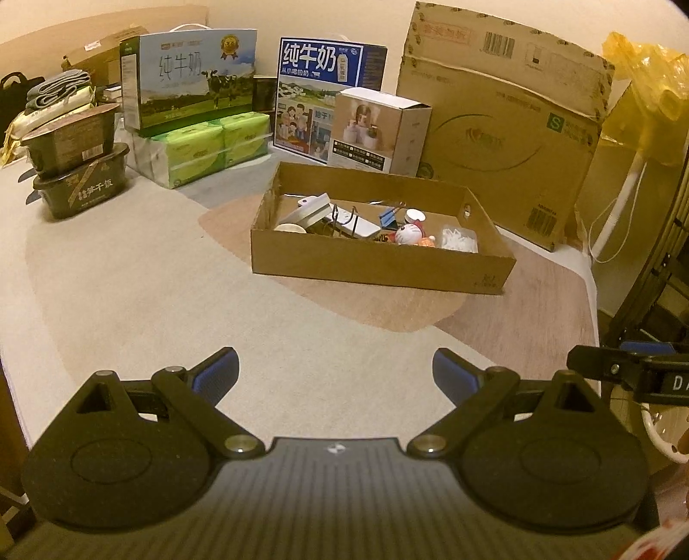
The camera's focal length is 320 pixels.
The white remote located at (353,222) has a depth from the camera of 473 millimetres.
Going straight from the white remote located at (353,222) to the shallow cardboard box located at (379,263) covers 118 millimetres.
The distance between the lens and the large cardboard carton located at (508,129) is 478 millimetres.
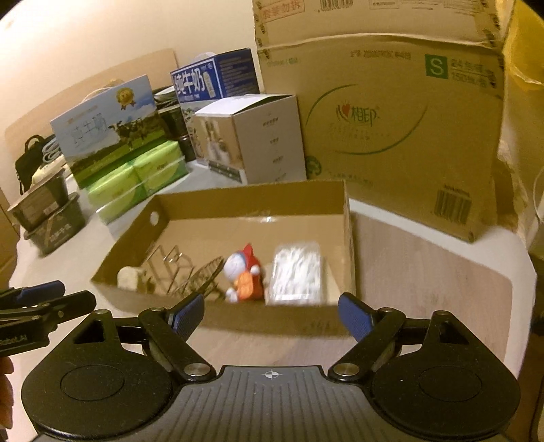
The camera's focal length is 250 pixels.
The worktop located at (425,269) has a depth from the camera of 291 millimetres.
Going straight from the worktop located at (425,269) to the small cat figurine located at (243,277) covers 235 millimetres.
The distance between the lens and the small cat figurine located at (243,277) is 286 millimetres.
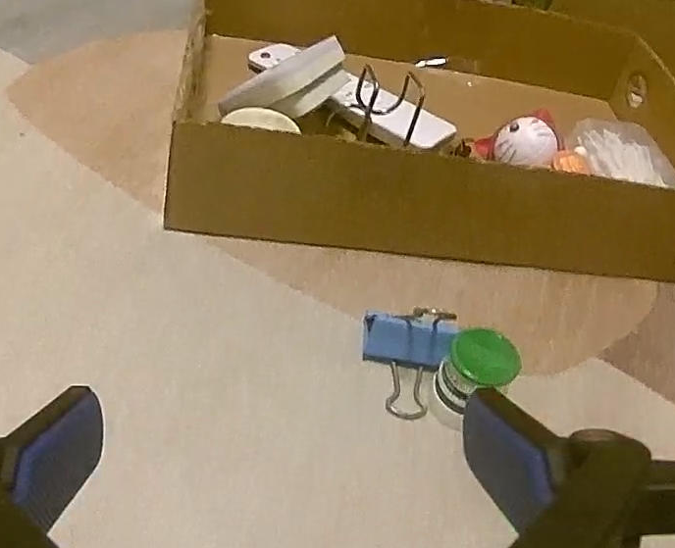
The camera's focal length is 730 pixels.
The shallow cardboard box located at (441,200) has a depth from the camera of 351 millimetres.
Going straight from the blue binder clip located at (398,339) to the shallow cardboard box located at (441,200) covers 76 millimetres.
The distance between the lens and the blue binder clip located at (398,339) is 317 millimetres.
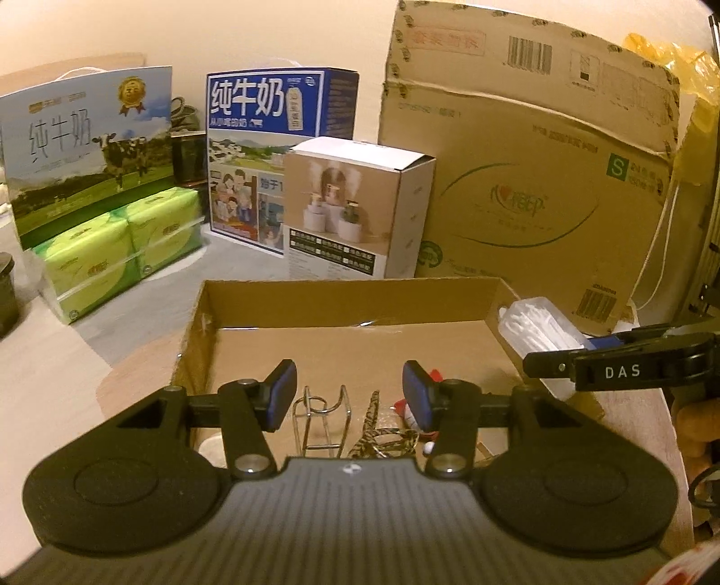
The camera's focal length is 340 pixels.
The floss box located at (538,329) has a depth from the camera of 230 millimetres.
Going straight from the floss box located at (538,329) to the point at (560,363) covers 50 millimetres.
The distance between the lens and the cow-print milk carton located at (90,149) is 316 millimetres.
